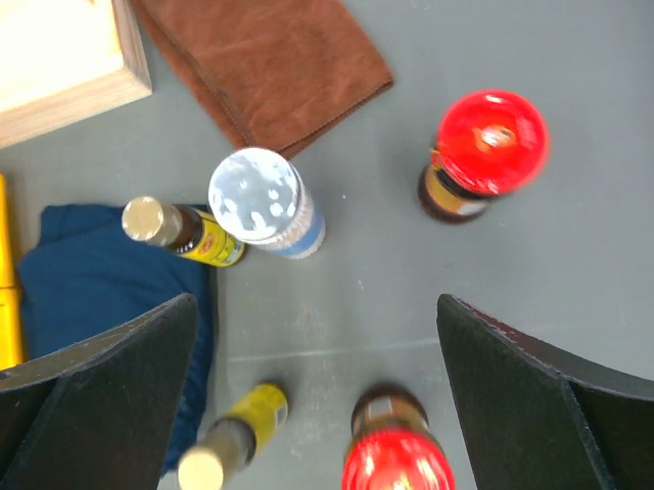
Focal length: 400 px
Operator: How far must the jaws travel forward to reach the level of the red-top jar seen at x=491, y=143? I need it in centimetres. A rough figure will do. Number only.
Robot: 13
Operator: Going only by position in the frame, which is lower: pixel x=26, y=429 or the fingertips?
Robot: Pixel x=26, y=429
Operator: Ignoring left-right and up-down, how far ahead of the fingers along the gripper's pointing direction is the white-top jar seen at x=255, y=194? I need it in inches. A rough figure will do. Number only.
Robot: 4
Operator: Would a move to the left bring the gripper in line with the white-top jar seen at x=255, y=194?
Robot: Yes
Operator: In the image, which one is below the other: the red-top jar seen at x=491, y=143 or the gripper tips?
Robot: The gripper tips
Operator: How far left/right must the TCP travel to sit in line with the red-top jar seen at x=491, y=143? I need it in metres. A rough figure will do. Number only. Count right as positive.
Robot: 0.10
